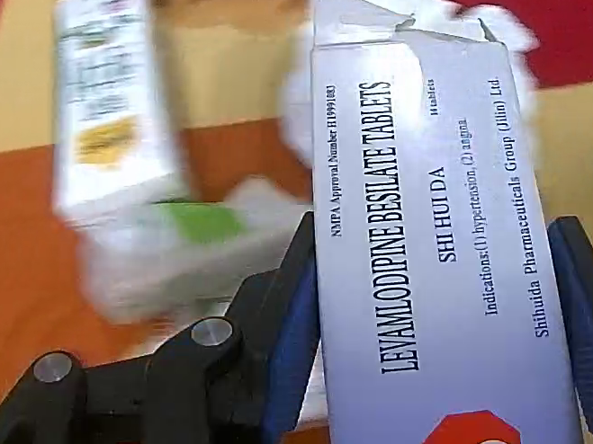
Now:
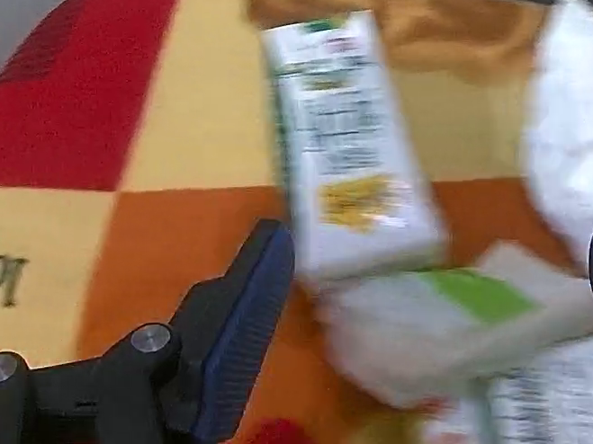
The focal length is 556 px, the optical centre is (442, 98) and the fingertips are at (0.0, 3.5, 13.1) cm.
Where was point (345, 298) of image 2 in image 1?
[95, 230]
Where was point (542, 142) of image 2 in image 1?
[300, 81]
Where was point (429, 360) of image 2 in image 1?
[144, 280]
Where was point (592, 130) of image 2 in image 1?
[350, 66]
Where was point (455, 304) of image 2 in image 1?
[181, 231]
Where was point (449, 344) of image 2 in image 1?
[161, 265]
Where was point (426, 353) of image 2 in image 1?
[140, 273]
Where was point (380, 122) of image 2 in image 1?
[135, 71]
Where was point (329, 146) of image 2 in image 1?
[89, 95]
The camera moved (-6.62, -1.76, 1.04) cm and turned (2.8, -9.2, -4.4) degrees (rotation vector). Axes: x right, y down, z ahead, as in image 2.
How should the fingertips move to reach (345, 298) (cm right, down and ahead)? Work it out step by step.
In image 1: (95, 230)
Lens distortion: too large to triangulate
Depth by eye ≈ 16.5 cm
Right of the camera ≈ -3.0 cm
Down from the camera ≈ 6.3 cm
Offset = (right, down, depth) − fingertips = (-3.0, 6.3, 16.5) − (0.0, 3.5, 13.1) = (-3.0, 2.8, 3.4) cm
Between the fingers? no
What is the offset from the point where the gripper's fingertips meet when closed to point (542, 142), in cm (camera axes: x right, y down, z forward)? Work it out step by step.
In image 1: (300, 81)
Lens distortion: small
With the camera's turn undone = (300, 81) rotated by (-2.8, 9.2, 4.4) degrees = (393, 101)
Disparity in x = 393 − 542 = -149 px
Pixels from centre = 393 − 442 = -49 px
Depth = (focal length × move right − pixels from centre × move ahead) / disparity = (556 × (-6.62) − (-49) × 1.04) / (-149) = (-3680.72 − (-50.96)) / (-149) = -3629.76 / (-149) = 24.4 cm
Right of the camera = (x − centre x) × depth / focal length = (542 − 442) × 24.4 / 556 = 4.4 cm
Down from the camera = (y − centre y) × depth / focal length = (142 − 98) × 24.4 / 556 = 1.9 cm
Offset = (right, down, depth) − fingertips = (4.4, 1.9, 24.4) − (0.0, 3.5, 13.1) = (4.4, -1.6, 11.3) cm
Between the fingers? no
